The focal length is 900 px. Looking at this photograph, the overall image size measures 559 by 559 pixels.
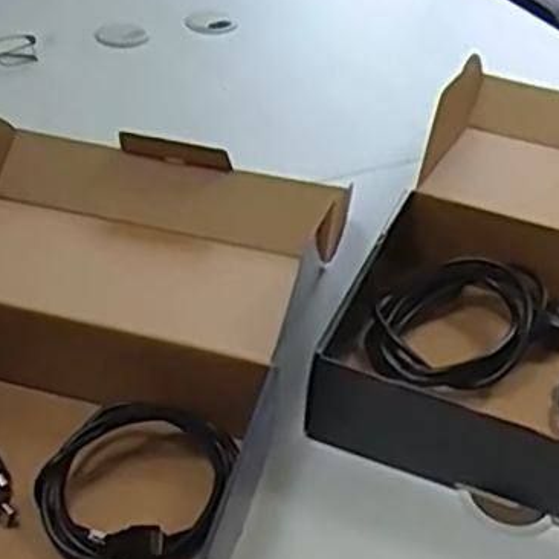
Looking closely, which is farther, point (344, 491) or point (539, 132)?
point (539, 132)

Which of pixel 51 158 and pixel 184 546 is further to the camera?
pixel 51 158

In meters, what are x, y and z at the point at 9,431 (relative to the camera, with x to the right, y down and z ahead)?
(-0.188, 0.106, 0.621)

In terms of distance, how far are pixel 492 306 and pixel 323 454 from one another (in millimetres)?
246

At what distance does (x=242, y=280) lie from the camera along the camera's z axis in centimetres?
79.5

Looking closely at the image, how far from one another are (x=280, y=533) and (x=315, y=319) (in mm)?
183

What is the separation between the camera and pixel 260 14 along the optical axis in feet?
4.055

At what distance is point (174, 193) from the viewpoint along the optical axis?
0.863 metres

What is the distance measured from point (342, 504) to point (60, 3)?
2.475ft

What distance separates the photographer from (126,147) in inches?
33.57

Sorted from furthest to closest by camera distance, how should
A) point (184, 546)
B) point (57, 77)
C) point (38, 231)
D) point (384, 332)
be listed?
1. point (57, 77)
2. point (38, 231)
3. point (384, 332)
4. point (184, 546)

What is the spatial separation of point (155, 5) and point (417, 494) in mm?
767

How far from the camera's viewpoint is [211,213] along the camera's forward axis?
866 mm

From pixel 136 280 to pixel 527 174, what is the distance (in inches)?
14.59

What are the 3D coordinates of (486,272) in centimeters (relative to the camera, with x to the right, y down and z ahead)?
(16.6, -0.5, 73.3)

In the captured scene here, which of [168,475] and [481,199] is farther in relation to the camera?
[481,199]

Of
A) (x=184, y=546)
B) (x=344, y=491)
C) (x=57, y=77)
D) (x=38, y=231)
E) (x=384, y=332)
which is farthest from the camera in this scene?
(x=57, y=77)

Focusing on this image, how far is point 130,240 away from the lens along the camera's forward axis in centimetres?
84.4

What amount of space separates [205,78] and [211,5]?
9.2 centimetres

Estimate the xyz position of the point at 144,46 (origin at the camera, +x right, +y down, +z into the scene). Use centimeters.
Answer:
(-17.1, -29.3, 115.1)

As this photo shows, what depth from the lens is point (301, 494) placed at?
2.027 feet

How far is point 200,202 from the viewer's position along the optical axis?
866 millimetres

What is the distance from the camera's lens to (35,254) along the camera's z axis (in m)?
0.816
